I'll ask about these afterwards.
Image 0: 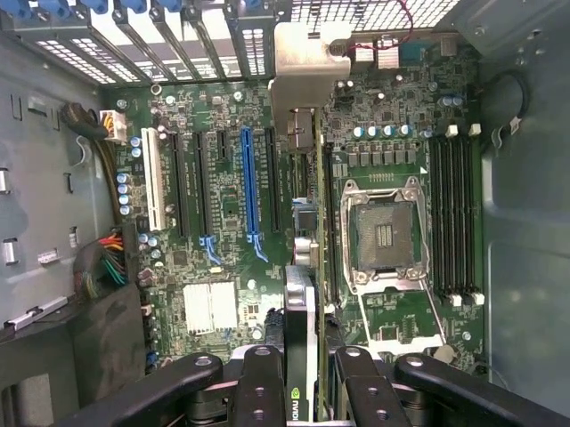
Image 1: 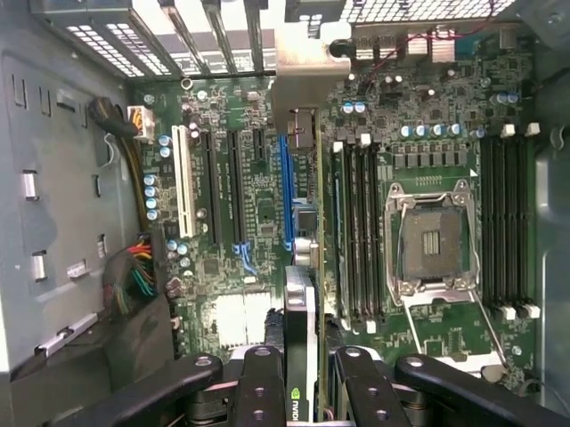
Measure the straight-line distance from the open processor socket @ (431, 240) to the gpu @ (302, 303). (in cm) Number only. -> 19.5
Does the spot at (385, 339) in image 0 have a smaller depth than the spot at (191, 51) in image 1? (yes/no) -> No
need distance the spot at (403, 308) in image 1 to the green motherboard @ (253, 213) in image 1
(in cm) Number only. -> 14.9
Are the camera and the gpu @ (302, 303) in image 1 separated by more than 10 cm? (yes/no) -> Yes
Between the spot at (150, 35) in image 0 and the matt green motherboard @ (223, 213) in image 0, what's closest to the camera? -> spot at (150, 35) in image 0
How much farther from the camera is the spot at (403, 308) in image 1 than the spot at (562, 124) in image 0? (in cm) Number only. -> 7.0
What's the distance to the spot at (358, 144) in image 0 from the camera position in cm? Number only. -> 30.7
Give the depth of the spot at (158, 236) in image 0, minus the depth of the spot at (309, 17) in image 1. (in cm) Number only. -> 12.1
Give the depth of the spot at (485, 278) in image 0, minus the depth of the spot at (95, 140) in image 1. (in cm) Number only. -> 9.0
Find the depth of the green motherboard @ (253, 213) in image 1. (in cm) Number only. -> 28.5
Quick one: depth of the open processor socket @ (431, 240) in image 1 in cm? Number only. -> 29.1
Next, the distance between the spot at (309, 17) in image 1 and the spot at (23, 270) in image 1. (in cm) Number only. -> 18.7
